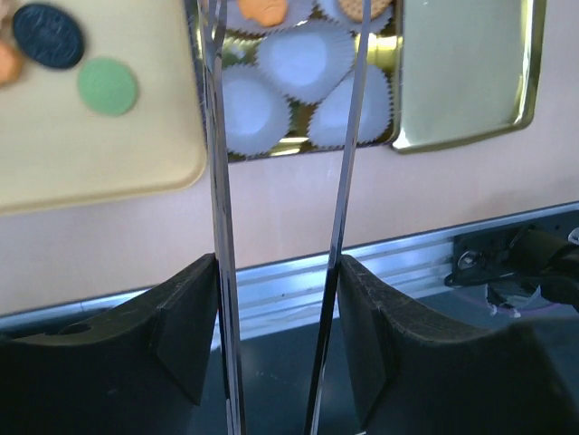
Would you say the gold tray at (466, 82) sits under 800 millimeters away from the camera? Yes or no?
Yes
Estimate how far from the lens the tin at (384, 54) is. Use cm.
About 30.3 centimeters
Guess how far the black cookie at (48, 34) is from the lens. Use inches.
About 10.3 inches
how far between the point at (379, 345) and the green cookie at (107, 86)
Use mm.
About 302 millimeters
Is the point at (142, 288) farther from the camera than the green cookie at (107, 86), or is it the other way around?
The point at (142, 288)
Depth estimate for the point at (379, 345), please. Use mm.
About 77 millimeters
